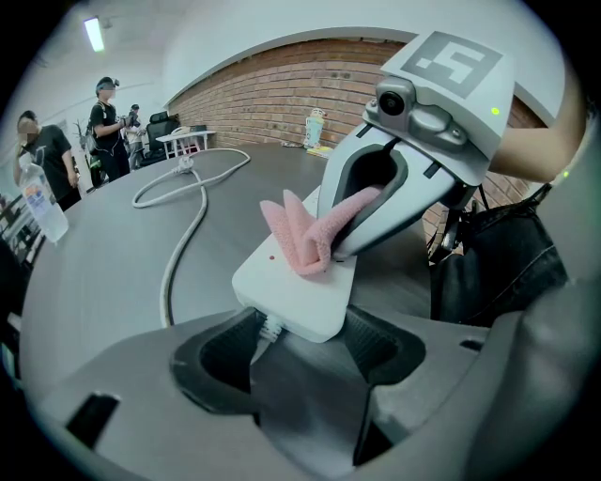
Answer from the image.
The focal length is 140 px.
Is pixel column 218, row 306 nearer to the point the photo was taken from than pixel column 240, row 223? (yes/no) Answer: Yes
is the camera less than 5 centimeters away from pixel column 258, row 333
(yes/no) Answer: No
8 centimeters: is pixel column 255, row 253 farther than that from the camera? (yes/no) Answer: Yes
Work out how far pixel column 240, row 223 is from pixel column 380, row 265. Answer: 19.1 centimeters
